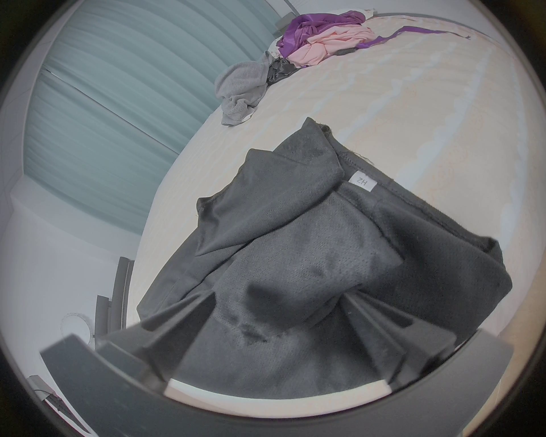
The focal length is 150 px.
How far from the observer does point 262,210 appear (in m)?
0.15

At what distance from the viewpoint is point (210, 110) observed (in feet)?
3.87

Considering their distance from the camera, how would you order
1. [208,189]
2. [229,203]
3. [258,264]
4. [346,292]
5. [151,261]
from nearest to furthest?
[346,292] → [258,264] → [229,203] → [208,189] → [151,261]

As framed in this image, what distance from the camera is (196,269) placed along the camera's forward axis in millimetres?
186

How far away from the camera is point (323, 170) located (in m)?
0.12

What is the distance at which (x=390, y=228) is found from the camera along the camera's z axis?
7.4 cm

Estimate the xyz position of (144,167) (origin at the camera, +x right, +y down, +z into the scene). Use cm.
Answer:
(-145.4, -57.6, 128.9)

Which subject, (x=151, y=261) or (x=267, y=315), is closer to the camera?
(x=267, y=315)

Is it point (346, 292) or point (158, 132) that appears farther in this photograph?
point (158, 132)

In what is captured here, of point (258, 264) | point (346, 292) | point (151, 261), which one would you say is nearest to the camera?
point (346, 292)

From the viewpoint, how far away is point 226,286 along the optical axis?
127 millimetres

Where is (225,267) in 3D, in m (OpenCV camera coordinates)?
(-0.050, 0.052, 0.149)

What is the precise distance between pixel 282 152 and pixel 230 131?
0.27m

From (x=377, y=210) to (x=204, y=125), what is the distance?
1.11 metres

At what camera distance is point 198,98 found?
1.06m

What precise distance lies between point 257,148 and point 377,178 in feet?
0.59

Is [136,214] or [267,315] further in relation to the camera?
[136,214]

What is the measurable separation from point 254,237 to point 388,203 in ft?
0.38

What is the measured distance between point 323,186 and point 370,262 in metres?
0.07

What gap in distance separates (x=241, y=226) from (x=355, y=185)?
0.381 feet

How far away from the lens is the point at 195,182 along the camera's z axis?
354 millimetres

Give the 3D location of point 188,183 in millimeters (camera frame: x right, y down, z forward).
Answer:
(-255, -106, 402)

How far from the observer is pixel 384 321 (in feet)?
0.16
